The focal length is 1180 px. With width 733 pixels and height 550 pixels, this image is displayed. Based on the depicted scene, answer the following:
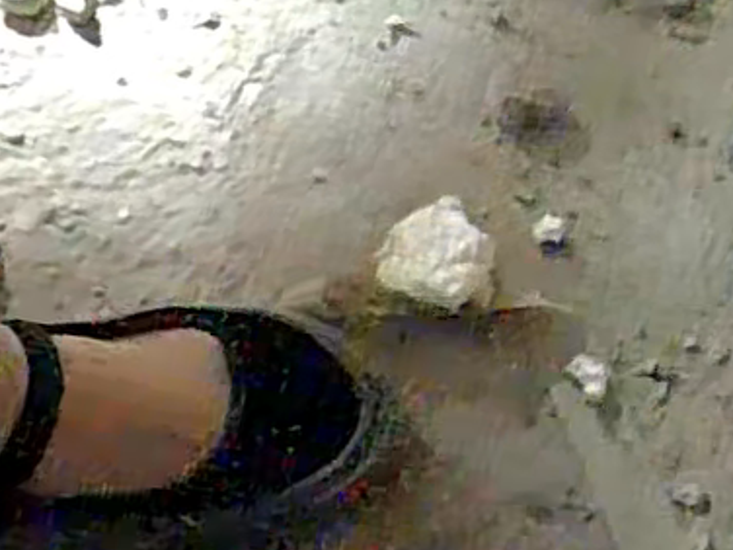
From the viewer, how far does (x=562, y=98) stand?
60.2 centimetres

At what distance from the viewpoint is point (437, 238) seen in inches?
20.35

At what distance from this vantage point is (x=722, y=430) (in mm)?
513

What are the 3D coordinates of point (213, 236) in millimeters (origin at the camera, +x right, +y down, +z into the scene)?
(-72, -18, 561)

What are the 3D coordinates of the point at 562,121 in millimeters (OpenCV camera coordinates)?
(100, -78, 595)

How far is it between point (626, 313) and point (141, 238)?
229mm

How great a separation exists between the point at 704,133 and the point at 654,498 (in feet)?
0.632

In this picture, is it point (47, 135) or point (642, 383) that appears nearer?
point (642, 383)

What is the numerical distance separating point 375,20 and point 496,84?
7.6 cm

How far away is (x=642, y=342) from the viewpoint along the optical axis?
1.739 feet

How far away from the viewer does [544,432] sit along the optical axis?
0.509 metres

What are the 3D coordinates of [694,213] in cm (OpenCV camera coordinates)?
(15.9, -3.0, 56.5)

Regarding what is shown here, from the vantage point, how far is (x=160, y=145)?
1.934 ft

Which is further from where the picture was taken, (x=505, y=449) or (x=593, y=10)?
(x=593, y=10)

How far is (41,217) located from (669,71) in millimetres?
324

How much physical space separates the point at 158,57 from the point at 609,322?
268mm

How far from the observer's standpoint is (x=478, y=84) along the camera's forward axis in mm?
605

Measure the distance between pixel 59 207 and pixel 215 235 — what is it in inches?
3.07

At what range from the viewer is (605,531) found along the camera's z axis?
19.37 inches

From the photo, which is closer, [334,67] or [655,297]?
[655,297]

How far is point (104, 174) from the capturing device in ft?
1.907
